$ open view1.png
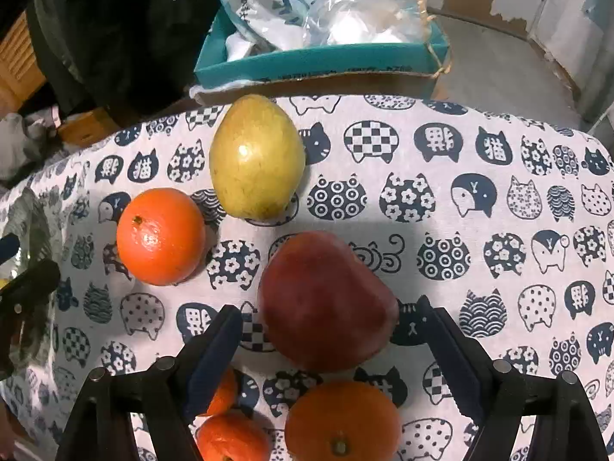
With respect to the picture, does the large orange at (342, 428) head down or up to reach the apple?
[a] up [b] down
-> a
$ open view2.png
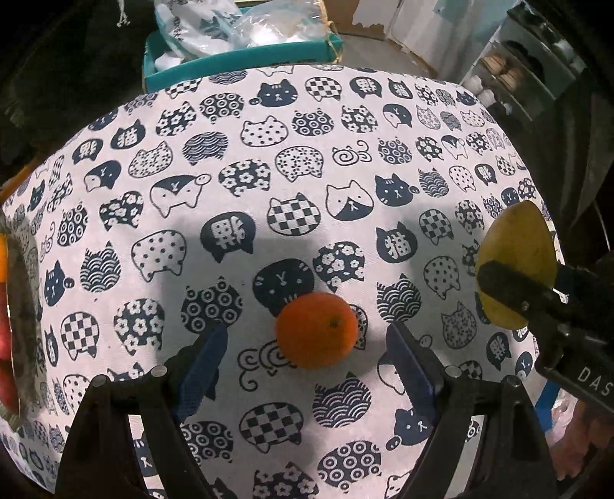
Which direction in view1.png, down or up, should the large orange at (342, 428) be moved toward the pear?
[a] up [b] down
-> a
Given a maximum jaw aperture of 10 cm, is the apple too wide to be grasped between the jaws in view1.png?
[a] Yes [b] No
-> b
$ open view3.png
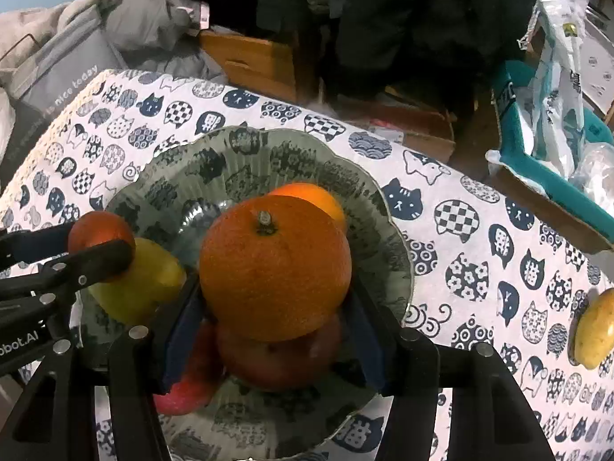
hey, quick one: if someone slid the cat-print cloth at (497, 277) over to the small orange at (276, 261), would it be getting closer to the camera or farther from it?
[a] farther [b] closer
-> b
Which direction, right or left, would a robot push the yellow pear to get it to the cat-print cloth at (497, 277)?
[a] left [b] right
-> b
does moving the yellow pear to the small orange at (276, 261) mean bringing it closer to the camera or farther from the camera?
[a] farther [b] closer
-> b
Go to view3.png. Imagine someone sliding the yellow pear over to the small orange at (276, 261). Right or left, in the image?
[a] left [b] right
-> b
